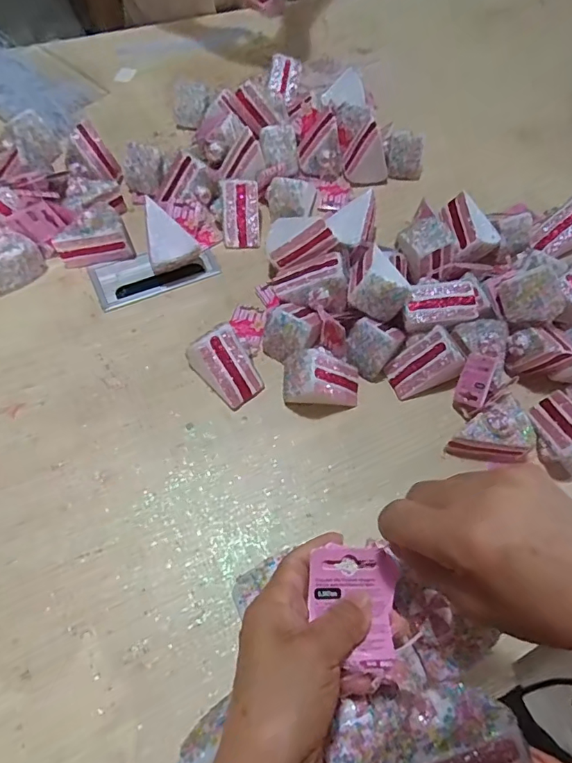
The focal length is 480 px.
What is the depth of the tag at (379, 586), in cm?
27.8
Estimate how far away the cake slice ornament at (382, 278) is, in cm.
58.0
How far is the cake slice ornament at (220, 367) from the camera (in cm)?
55.0
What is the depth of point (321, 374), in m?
0.52
